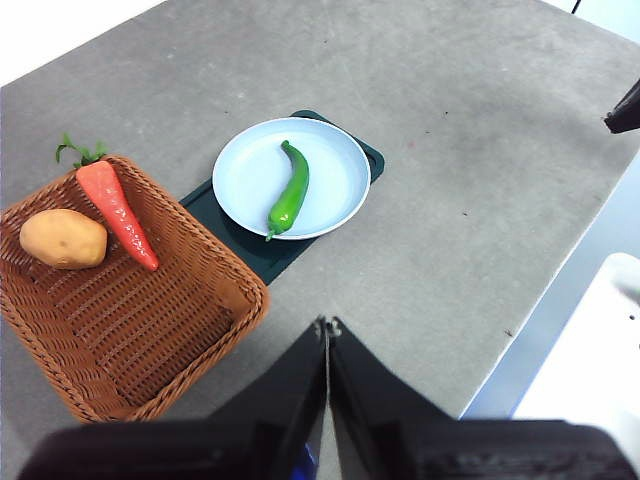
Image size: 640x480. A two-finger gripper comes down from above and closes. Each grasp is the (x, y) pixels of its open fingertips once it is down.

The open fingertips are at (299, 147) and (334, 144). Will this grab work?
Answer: No

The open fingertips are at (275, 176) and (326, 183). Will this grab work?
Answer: Yes

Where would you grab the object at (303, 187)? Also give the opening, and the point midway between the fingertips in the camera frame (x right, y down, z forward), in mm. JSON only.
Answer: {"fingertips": [[283, 180], [316, 178]], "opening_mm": 43, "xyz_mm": [-36, -81, 600]}

